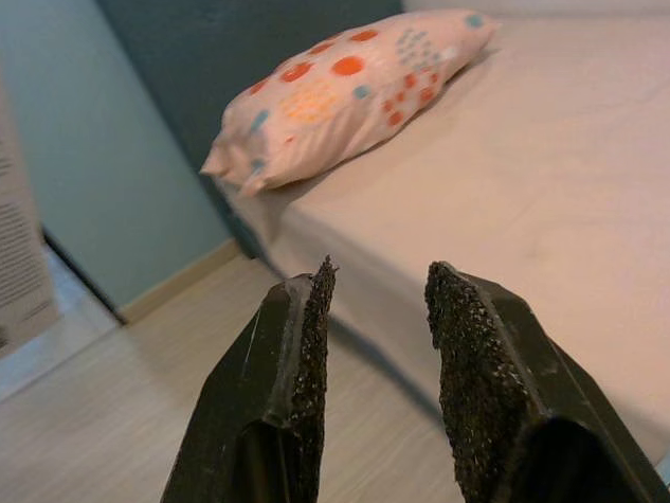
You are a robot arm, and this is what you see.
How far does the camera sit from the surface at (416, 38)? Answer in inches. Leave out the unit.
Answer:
32.8
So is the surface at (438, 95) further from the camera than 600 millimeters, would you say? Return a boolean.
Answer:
True
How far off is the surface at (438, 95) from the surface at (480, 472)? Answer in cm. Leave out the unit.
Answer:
92.4
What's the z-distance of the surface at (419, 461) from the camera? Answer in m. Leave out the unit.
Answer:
0.801
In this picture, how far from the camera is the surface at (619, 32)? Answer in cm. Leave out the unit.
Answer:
86.1
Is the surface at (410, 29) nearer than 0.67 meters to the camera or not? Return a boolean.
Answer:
False
